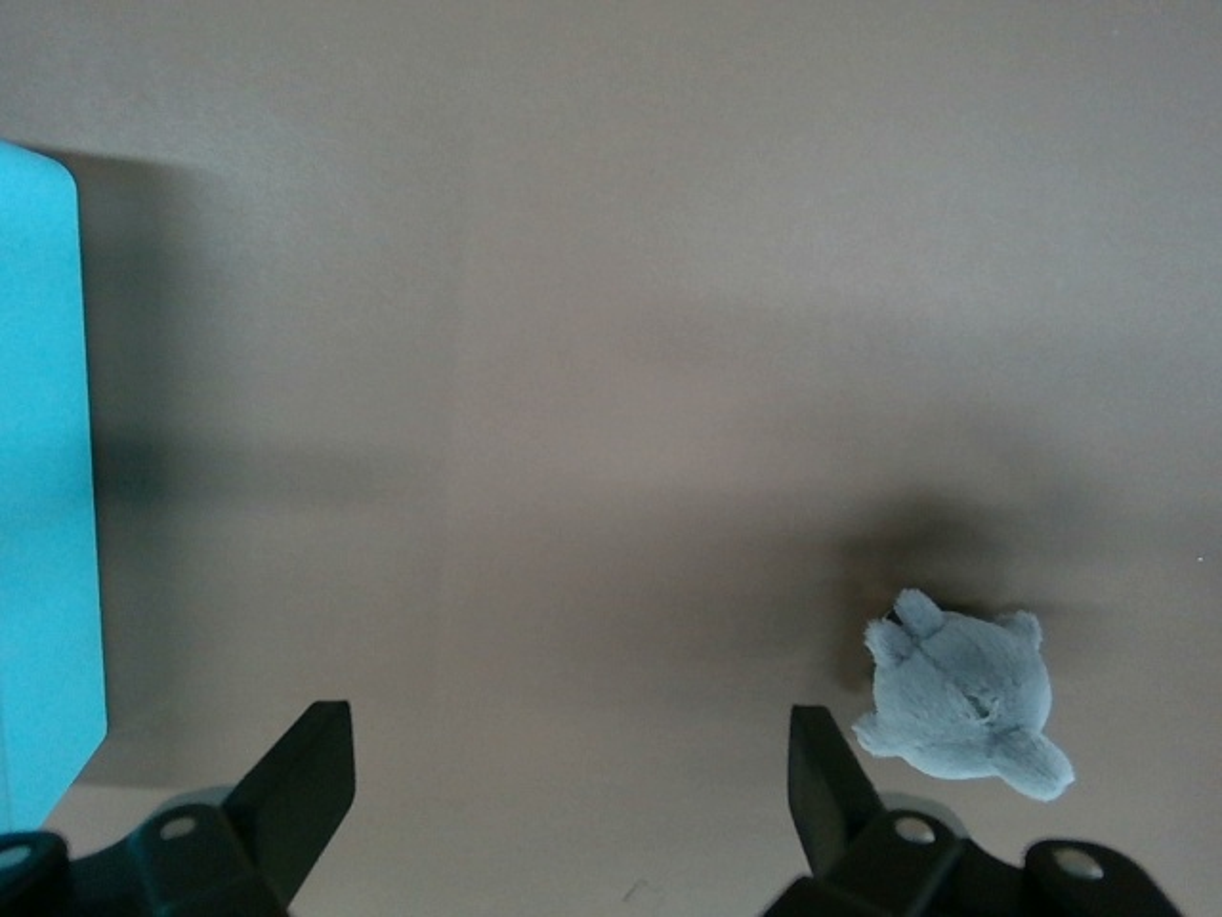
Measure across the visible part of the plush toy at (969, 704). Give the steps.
Physical size ~ 8.7 cm
Endpoints: (955, 779), (987, 620)
Apparent size = sqrt((987 - 955)**2 + (779 - 620)**2) = 162 px
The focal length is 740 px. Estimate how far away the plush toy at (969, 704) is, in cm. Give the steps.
Depth = focal length * physical size / apparent size = 740 * 8.7 / 162 = 39.7 cm
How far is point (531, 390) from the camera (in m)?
0.38
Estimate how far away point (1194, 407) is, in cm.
41.9
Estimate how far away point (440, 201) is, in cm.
34.9
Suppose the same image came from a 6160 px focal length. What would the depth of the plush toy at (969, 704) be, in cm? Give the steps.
Depth = focal length * physical size / apparent size = 6160 * 8.7 / 162 = 330.8 cm
